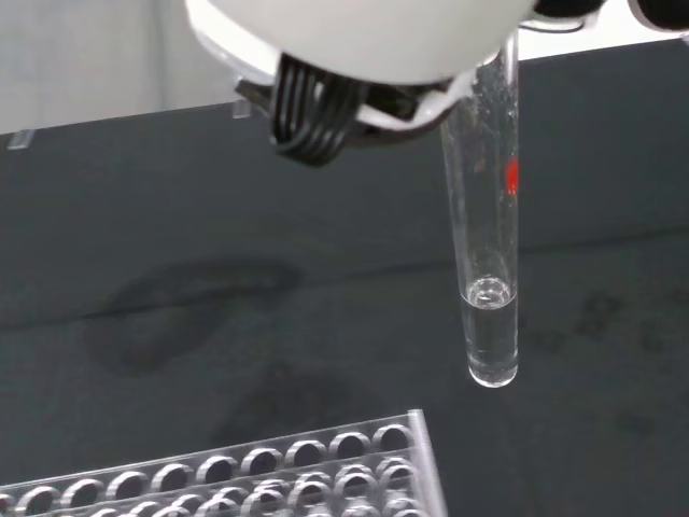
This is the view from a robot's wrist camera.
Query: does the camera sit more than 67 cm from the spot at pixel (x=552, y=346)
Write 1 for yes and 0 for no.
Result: 0
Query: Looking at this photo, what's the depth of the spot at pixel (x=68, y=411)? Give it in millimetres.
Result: Roughly 477 mm from the viewpoint.
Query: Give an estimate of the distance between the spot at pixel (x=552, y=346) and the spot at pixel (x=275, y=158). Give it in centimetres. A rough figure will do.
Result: About 36 cm, straight-line.
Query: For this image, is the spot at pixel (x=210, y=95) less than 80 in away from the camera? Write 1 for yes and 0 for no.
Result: 1
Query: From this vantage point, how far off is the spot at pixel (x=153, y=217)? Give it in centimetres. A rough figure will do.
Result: 64 cm from the camera.
